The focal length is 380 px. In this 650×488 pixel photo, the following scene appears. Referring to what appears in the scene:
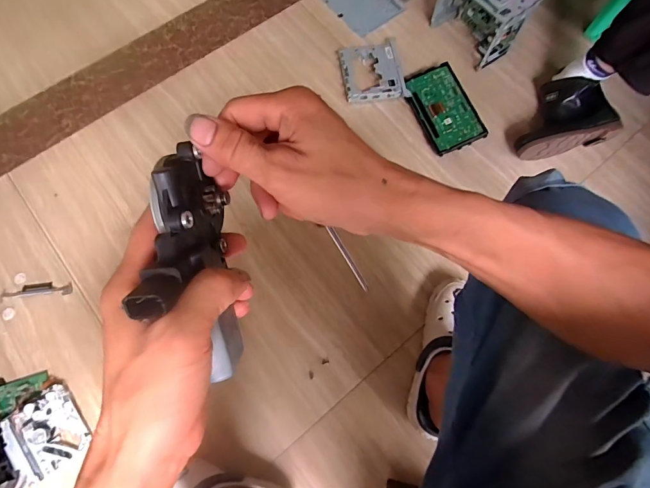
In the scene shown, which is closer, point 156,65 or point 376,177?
point 376,177

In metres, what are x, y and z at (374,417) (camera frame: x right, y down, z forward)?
(0.087, 0.311, 0.696)

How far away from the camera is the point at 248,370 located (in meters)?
0.696

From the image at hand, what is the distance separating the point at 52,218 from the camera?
0.778 m

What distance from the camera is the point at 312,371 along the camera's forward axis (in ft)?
2.338

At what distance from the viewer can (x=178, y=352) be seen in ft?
0.593

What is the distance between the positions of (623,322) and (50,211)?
0.946m

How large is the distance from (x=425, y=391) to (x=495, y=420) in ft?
1.098

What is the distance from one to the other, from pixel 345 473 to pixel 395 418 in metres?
0.125

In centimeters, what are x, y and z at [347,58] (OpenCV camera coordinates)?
(5.0, -42.9, 85.5)

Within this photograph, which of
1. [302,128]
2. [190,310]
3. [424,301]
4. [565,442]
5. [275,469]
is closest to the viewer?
[190,310]

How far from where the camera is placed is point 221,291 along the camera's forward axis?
0.657 ft

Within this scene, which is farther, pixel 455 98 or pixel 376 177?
pixel 455 98

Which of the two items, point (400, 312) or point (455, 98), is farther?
point (455, 98)

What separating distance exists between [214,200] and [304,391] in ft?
1.808

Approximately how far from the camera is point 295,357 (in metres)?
0.717

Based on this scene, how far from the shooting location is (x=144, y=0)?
929mm

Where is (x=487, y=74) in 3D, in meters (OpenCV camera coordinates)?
(0.400, -0.418, 0.924)

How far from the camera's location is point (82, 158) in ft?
2.648

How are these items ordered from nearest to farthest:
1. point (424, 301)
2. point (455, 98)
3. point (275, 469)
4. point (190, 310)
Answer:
point (190, 310) → point (275, 469) → point (424, 301) → point (455, 98)

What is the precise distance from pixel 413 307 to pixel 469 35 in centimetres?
68.0

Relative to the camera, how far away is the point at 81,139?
81.6 centimetres

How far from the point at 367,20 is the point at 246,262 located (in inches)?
26.51
